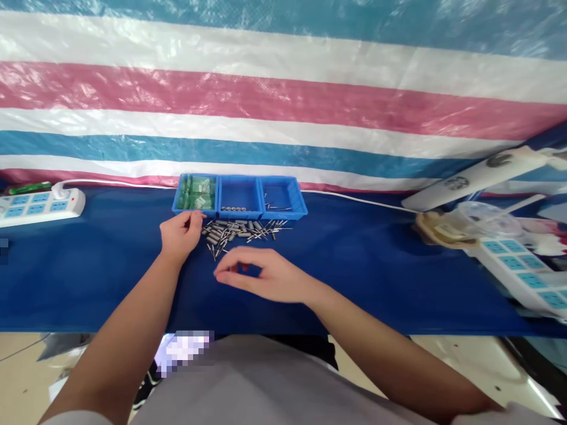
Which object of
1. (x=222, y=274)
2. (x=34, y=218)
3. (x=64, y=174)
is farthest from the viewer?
(x=64, y=174)

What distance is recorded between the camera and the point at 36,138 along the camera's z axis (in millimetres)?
231

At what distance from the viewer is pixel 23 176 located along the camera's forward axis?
29.1 cm

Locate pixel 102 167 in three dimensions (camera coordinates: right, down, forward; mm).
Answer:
(-405, -139, 323)

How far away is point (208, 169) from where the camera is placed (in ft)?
1.416

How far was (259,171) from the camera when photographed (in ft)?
1.594

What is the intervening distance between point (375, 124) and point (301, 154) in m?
0.133

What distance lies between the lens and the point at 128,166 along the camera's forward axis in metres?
0.344

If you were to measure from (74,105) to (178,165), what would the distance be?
0.709 ft

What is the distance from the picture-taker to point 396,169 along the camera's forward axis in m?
0.511

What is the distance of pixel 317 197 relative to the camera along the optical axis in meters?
0.594

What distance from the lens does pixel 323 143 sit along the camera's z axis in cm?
42.5

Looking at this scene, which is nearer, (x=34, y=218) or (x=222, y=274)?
(x=222, y=274)

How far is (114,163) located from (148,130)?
0.142 m

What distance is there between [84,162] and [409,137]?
66.7 centimetres

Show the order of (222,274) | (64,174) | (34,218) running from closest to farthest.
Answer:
(222,274), (34,218), (64,174)

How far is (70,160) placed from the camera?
0.965 ft

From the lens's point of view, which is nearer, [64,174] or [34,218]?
[34,218]

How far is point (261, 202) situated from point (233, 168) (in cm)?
14.2

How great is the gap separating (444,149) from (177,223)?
0.543 metres

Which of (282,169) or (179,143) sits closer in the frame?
(179,143)

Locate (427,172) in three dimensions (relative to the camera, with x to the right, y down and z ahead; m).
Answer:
(0.312, -0.125, 0.558)

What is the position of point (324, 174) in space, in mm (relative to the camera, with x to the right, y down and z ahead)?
(96, -129, 530)
